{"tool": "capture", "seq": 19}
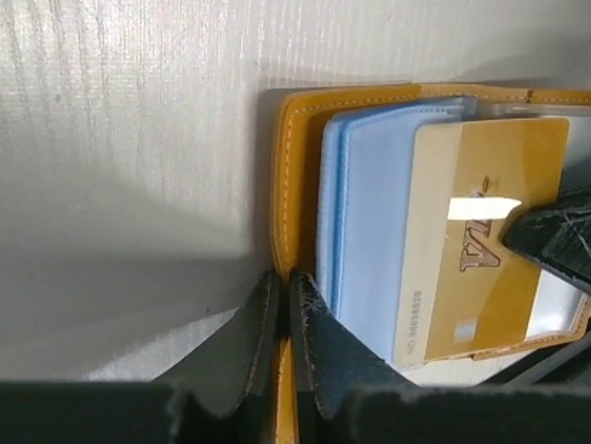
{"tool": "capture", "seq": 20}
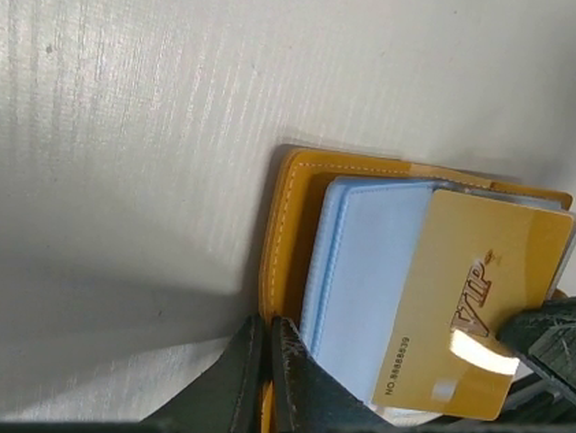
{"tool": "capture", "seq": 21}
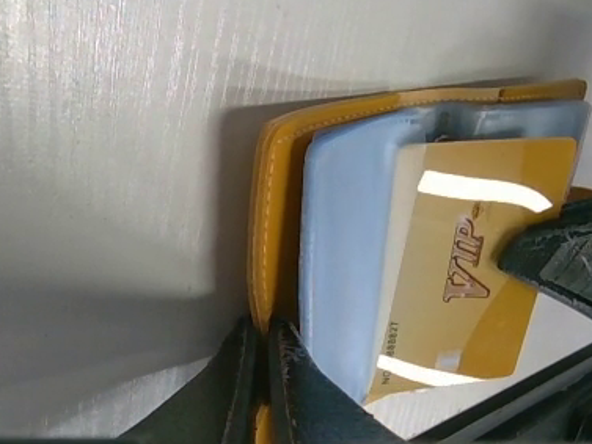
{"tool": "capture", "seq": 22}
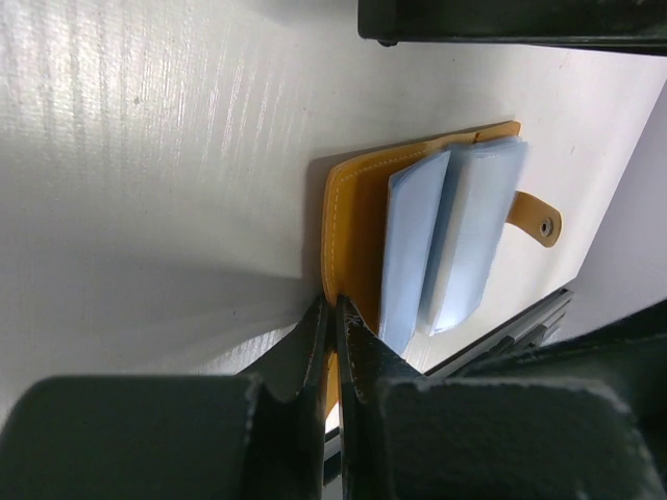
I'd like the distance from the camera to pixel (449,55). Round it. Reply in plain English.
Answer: Around 14 cm.
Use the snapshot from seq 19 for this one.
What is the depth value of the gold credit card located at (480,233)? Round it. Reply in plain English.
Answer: 18 cm or so.
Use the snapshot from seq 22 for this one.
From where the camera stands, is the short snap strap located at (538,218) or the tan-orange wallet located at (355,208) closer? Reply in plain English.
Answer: The tan-orange wallet is closer to the camera.
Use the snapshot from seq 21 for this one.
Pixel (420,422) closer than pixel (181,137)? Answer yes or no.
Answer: No
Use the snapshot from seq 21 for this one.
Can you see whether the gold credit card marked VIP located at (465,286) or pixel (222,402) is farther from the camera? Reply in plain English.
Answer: The gold credit card marked VIP located at (465,286) is further.
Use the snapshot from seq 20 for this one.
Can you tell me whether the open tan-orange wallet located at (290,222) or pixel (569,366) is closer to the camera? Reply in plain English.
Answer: The open tan-orange wallet located at (290,222).
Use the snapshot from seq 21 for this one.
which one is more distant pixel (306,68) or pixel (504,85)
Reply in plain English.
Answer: Probably pixel (504,85).
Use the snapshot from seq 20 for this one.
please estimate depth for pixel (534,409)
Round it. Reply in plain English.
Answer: About 38 cm from the camera.
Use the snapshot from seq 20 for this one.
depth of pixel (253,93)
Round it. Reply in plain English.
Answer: About 13 cm from the camera.
